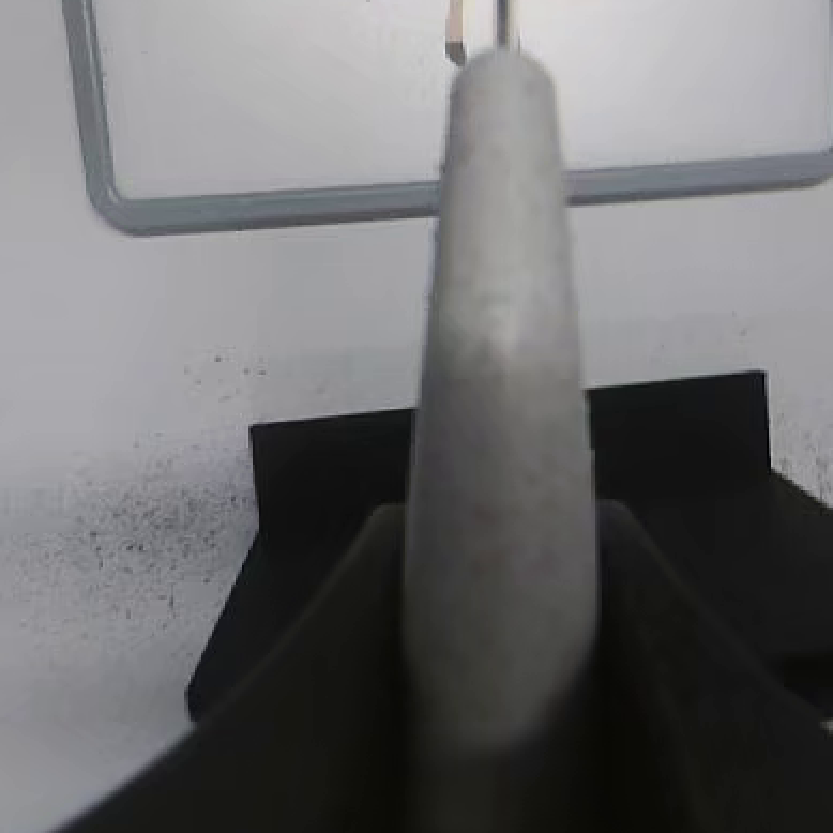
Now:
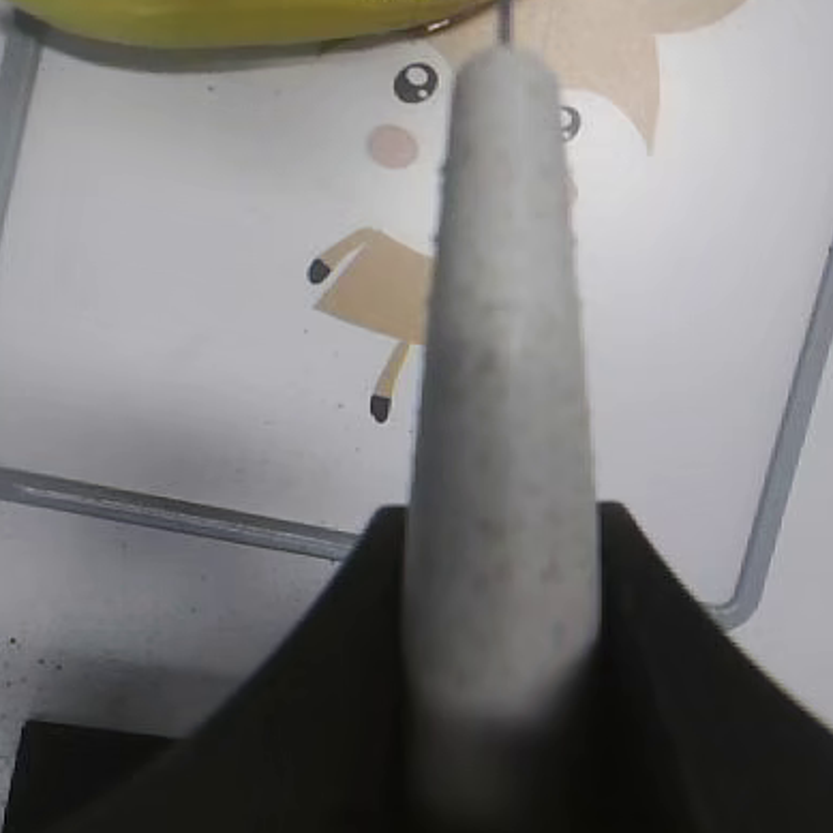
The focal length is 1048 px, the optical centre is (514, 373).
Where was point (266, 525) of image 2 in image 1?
[393, 191]
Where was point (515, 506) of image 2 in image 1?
moved
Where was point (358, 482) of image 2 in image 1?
hidden
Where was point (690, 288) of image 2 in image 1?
out of view
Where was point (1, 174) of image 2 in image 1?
out of view
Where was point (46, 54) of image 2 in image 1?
out of view
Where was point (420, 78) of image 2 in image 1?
out of view
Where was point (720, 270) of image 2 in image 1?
out of view
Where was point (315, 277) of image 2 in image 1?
out of view
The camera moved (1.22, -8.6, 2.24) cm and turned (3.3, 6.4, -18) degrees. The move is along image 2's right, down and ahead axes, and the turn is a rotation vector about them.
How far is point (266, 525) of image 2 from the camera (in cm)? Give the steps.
In image 1: (393, 191)
Lens distortion: small
With the camera's turn undone = (393, 191) rotated by (-3.3, -6.4, 18) degrees = (330, 202)
Disparity in y = 202 - 525 = -323 px
Pixels from centre = 202 - 373 = -171 px
Depth = (focal length * move down - pixels from centre * move ahead) / disparity = (1048 * (-8.6) - (-171) * 2.24) / (-323) = (-9012.8 - (-383.04)) / (-323) = -8629.76 / (-323) = 26.7 cm
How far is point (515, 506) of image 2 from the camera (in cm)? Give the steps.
In image 1: it moved, so can't triangulate
Depth ~ 9.2 cm
